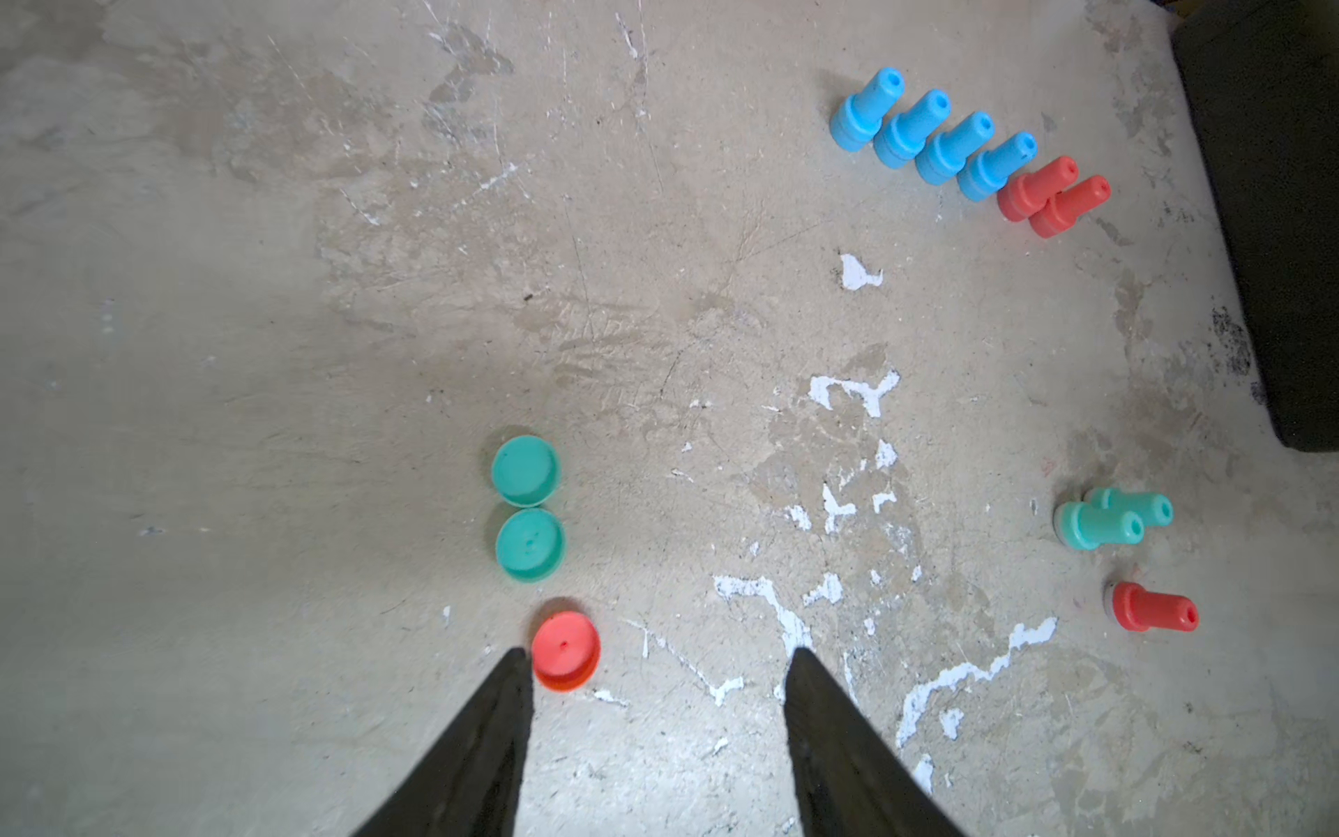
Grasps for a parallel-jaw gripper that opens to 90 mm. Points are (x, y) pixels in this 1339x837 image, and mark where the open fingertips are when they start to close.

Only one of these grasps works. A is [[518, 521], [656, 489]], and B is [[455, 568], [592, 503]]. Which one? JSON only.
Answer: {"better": "B", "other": "finger_hits_object"}

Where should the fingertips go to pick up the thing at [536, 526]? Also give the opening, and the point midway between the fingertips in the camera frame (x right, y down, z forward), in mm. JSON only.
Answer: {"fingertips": [[439, 529], [605, 462]], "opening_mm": 67, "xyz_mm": [-55, 31, 189]}

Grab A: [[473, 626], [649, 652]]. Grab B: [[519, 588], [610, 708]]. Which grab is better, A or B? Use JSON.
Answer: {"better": "A", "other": "blocked"}

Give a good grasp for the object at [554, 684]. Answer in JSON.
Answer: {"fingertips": [[523, 728], [602, 576]]}

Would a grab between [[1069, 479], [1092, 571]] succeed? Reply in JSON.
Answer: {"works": true}

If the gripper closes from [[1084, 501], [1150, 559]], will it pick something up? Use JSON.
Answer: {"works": false, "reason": "finger_hits_object"}

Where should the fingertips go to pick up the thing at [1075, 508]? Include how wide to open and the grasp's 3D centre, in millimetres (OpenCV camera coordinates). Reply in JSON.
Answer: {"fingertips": [[1060, 486], [1098, 566]], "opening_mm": 48, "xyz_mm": [248, 64, 279]}

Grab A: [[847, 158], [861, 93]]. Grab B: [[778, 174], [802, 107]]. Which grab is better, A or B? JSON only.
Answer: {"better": "A", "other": "misses"}

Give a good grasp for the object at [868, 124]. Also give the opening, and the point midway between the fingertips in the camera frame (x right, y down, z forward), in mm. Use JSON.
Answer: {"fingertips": [[852, 171], [858, 82]], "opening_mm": 62, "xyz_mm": [115, -159, 279]}

